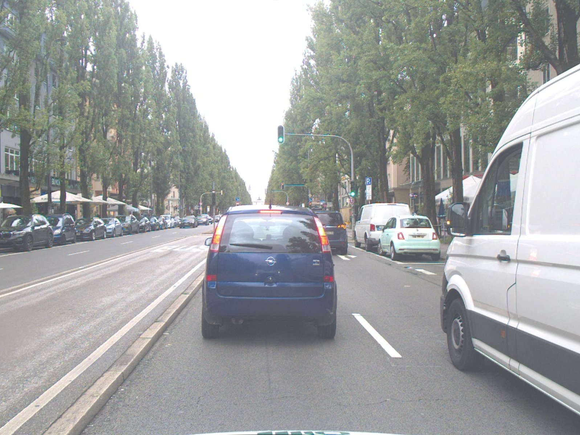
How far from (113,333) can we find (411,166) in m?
61.0

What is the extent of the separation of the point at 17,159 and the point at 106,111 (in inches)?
788

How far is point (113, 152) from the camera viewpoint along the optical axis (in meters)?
62.2

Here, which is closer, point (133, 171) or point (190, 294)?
point (190, 294)

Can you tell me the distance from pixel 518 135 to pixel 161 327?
477 centimetres

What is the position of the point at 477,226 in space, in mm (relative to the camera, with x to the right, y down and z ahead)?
(1787, 77, 5641)

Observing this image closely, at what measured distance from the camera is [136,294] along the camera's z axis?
34.0 ft

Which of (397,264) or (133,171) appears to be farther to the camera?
(133,171)

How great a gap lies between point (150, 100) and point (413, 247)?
6564 cm

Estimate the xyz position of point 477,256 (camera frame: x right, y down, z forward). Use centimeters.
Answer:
(176, 35, 557)

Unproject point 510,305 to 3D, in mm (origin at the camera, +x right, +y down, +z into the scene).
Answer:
(1806, 689, 4861)

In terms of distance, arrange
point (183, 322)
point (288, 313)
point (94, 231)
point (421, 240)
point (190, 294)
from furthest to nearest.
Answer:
point (94, 231) > point (421, 240) > point (190, 294) > point (183, 322) > point (288, 313)

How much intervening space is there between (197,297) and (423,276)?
625cm

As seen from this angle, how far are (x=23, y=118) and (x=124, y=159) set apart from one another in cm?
2747

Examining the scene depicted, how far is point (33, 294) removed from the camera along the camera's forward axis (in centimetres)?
1040

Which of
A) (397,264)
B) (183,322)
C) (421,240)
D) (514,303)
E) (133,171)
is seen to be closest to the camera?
(514,303)

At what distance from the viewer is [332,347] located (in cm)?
690

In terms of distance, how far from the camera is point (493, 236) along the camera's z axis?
17.3ft

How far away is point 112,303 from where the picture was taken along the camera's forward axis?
366 inches

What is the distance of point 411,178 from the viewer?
65.5m

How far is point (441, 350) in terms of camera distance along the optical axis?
22.1 ft

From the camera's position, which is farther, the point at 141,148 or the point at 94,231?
the point at 141,148

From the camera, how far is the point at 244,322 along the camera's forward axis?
695 cm
